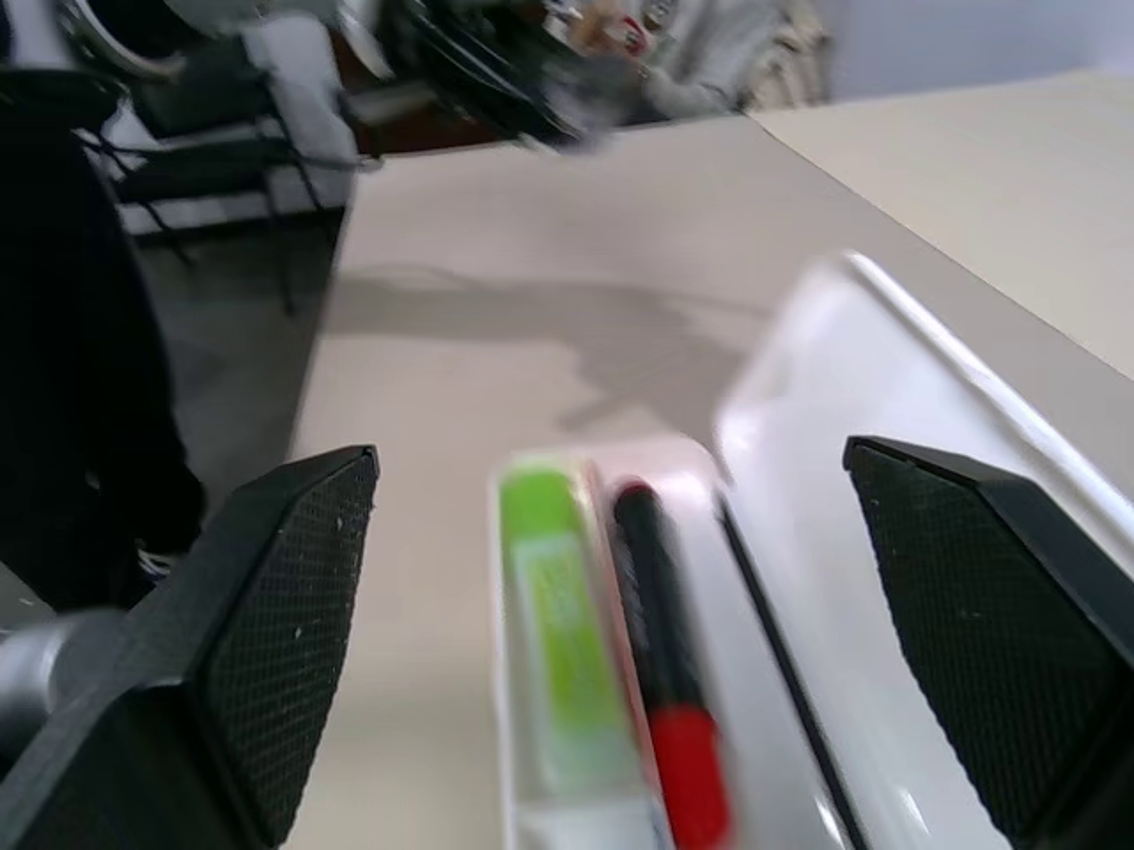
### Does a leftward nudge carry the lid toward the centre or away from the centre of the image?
Toward the centre.

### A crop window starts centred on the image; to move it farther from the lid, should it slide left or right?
Left.

